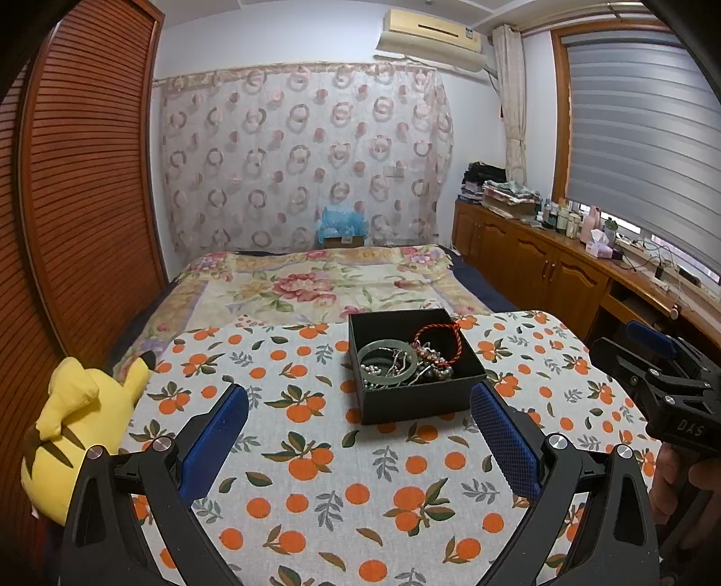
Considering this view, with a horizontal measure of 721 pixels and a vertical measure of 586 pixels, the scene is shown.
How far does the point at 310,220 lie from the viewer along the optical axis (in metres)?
2.047

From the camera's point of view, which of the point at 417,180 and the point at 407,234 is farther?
the point at 407,234

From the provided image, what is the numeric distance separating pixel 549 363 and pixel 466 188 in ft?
6.939

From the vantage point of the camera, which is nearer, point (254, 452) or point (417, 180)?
point (254, 452)

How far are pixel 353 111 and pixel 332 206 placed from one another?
0.772 metres

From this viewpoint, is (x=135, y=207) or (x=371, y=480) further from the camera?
(x=135, y=207)

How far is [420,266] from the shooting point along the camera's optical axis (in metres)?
1.394

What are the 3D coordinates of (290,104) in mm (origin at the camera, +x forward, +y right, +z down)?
(1565, -497, -1457)

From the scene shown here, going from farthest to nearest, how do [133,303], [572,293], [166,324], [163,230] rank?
[163,230], [572,293], [133,303], [166,324]

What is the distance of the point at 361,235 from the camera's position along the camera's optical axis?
2.035m

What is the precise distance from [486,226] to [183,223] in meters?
2.316

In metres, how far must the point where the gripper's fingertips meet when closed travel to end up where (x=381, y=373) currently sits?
0.203

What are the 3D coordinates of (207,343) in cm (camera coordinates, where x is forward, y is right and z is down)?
(36.1, -22.4, 5.4)

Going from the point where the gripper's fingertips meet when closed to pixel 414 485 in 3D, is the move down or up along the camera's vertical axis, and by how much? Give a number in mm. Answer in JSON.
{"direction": "down", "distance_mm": 124}

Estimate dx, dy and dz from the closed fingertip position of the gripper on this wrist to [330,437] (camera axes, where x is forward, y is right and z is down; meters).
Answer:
(0.121, -0.029, 0.094)

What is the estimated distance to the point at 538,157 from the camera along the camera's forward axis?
1.559 meters

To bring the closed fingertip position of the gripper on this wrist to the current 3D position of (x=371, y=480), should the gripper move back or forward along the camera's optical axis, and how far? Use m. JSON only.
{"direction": "forward", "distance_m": 0.082}

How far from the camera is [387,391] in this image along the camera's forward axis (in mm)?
238

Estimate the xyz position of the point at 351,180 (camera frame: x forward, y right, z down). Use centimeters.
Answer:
(196.1, -6.3, -96.4)

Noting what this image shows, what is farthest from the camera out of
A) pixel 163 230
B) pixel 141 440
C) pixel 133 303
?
pixel 163 230

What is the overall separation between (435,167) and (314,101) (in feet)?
3.525

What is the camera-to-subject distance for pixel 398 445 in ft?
0.807

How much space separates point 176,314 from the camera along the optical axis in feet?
2.692

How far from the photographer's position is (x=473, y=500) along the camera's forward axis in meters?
0.188

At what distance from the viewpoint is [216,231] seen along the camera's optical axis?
6.219ft

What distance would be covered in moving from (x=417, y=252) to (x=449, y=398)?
132.6 cm

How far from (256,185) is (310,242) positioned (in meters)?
0.622
